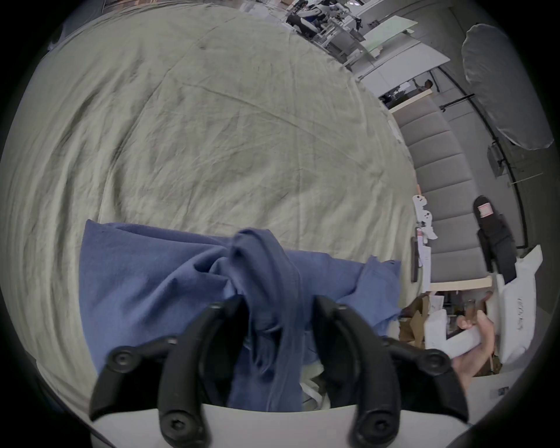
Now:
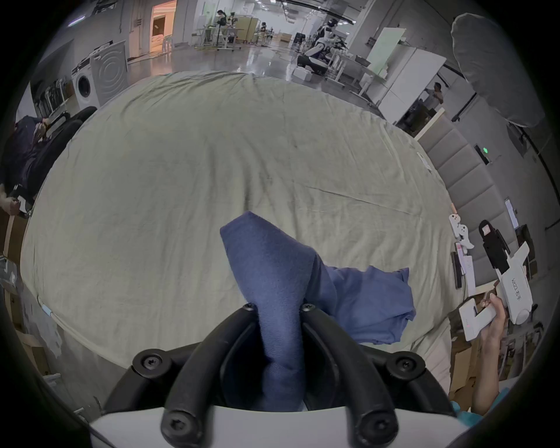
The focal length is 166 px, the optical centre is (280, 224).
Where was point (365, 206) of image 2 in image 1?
[286, 127]
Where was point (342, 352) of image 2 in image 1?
on the gripper
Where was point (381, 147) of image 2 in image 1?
[343, 90]
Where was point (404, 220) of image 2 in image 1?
[355, 172]
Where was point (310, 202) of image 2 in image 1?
[174, 101]
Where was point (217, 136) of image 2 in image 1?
out of view
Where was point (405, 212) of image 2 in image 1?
[358, 163]
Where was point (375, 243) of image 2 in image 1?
[290, 187]
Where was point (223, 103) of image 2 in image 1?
out of view
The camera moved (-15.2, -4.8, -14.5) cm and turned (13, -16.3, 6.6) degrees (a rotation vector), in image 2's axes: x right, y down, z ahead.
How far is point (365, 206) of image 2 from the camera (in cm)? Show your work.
In image 1: (286, 127)
Lens distortion: too large to triangulate
Depth by eye ≈ 37.8 cm
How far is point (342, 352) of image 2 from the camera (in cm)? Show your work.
In image 1: it moves with the camera, so can't triangulate
Depth by eye ≈ 5.2 cm
